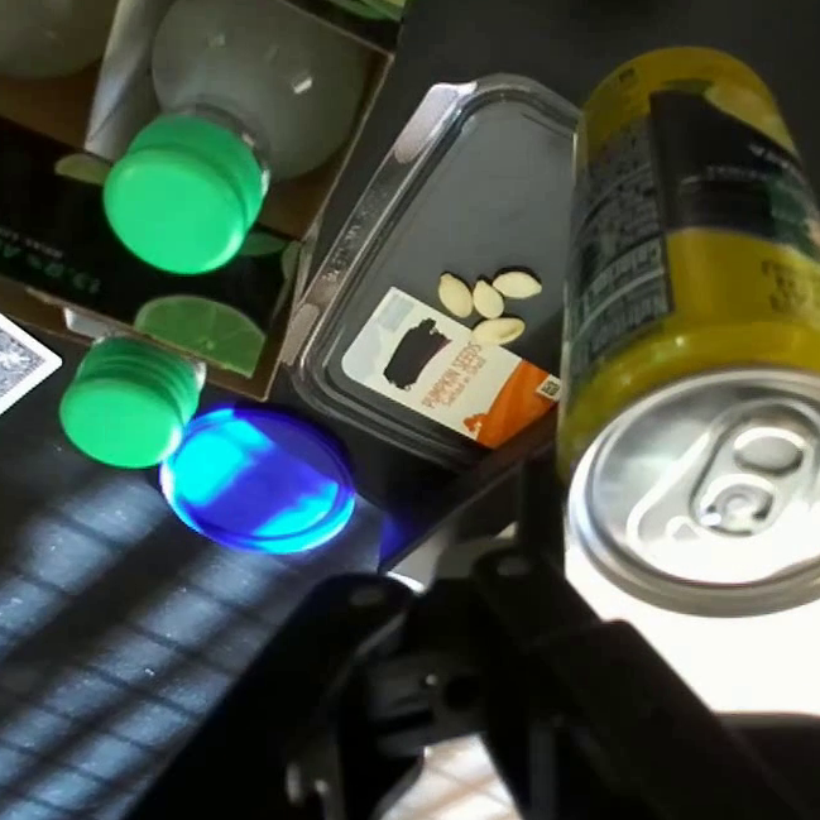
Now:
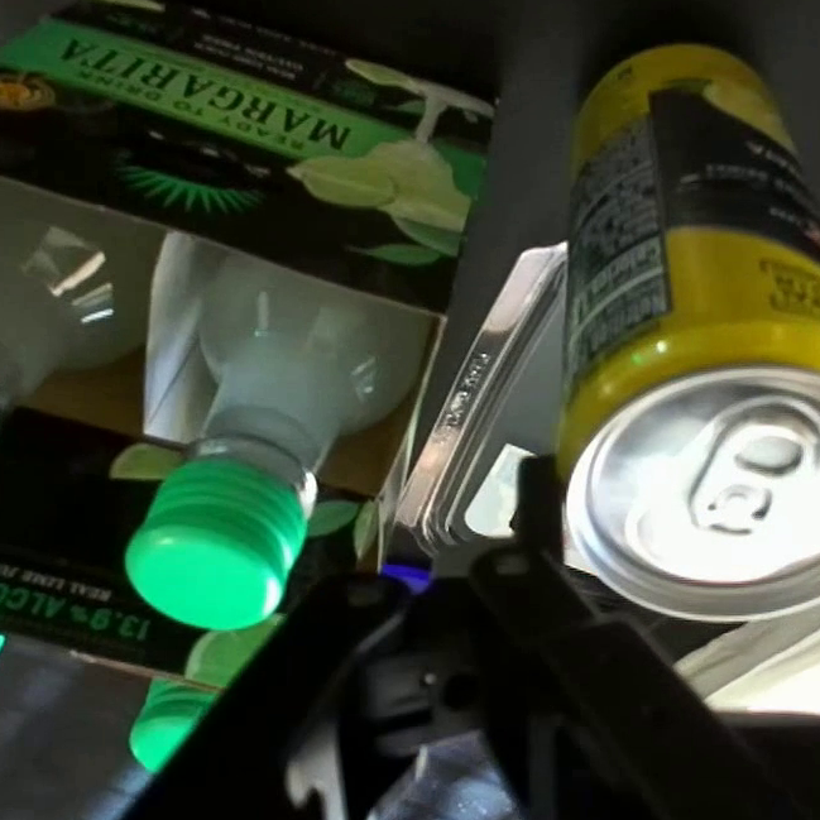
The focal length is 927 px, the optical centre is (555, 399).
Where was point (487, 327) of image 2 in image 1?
[392, 154]
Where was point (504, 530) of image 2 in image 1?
[379, 375]
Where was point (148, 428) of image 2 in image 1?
[88, 144]
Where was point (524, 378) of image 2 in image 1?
[419, 214]
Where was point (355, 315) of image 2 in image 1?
[308, 50]
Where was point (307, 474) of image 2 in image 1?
[261, 166]
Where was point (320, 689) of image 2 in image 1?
on the gripper
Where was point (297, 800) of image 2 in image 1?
on the gripper
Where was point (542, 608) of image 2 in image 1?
on the gripper
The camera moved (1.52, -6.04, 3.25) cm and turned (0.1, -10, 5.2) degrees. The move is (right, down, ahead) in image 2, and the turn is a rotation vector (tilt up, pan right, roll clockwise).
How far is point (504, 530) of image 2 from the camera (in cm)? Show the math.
In image 1: (379, 375)
Lens distortion: small
Without the rotation = (379, 375) rotated by (-0.1, 10, -5.2) degrees = (541, 386)
Disparity in y = 386 − 530 = -144 px
Pixels from centre = 386 − 399 = -13 px
Depth = (focal length × move down − pixels from centre × move ahead) / disparity = (927 × (-6.04) − (-13) × 3.25) / (-144) = (-5599.08 − (-42.25)) / (-144) = -5556.83 / (-144) = 38.6 cm
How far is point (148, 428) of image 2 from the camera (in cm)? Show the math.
In image 1: (88, 144)
Lens distortion: small
Without the rotation = (88, 144) rotated by (-0.1, 10, -5.2) degrees = (257, 197)
Disparity in y = 197 − 428 = -231 px
Pixels from centre = 197 − 399 = -202 px
Depth = (focal length × move down − pixels from centre × move ahead) / disparity = (927 × (-6.04) − (-202) × 3.25) / (-231) = (-5599.08 − (-656.5)) / (-231) = -4942.58 / (-231) = 21.4 cm
